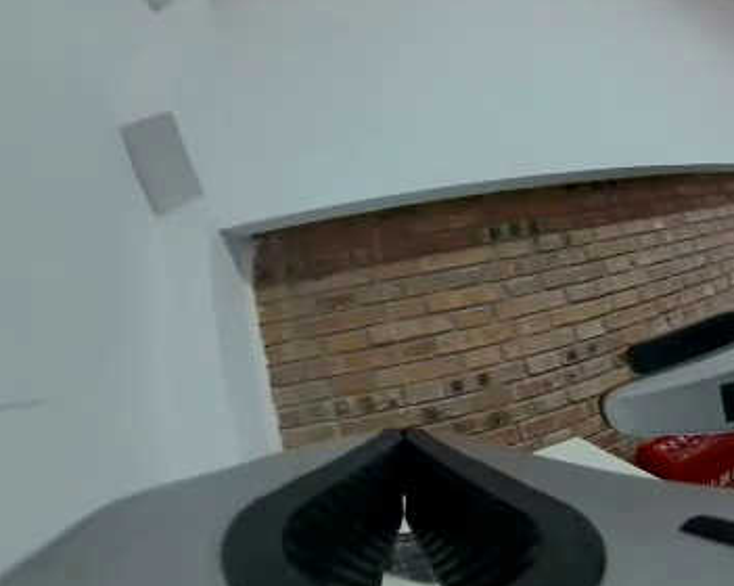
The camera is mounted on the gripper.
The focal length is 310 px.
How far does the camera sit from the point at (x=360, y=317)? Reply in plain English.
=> Close to 88.2 centimetres.
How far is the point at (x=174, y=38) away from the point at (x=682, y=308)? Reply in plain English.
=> About 182.8 centimetres.
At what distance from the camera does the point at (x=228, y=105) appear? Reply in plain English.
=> It's roughly 81.8 centimetres from the lens.
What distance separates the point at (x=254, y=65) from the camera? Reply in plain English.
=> Around 83.5 centimetres.
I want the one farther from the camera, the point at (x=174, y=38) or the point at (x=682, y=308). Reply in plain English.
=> The point at (x=682, y=308) is the more distant one.
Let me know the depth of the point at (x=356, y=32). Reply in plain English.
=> About 83.7 centimetres from the camera.
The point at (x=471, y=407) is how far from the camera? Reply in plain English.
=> 82.7 centimetres.
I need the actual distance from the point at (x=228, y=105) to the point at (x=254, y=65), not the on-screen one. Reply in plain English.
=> It comes to 16.7 centimetres.
